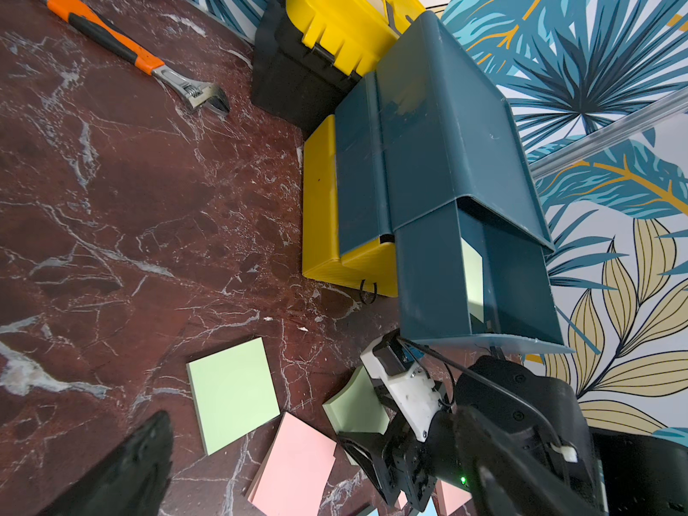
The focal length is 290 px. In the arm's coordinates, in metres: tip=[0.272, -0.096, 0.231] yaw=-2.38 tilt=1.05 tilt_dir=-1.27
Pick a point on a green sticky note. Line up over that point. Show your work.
Green sticky note: at (233, 391)
Going straight down, the gripper lands at: (159, 404)
Error right in the image ≈ 0.064 m
Error up in the image ≈ 0.011 m
Image right, in the arm's axes = (cos(yaw), sin(yaw)) = (cos(-2.38), sin(-2.38)) = (-0.724, -0.690)
Image up, in the arm's axes = (-sin(yaw), cos(yaw)) = (0.690, -0.724)
Move = error right × image right + error up × image up = 0.064 × (-0.724, -0.690) + 0.011 × (0.690, -0.724) = (-0.039, -0.052) m
Target = tip + move = (0.272, -0.096) + (-0.039, -0.052) = (0.233, -0.148) m
Distance to move = √((-0.039)² + (-0.052)²) = 0.065 m
Lined up to begin with (within 0.02 m)? 0.065 ≥ 0.02, so no
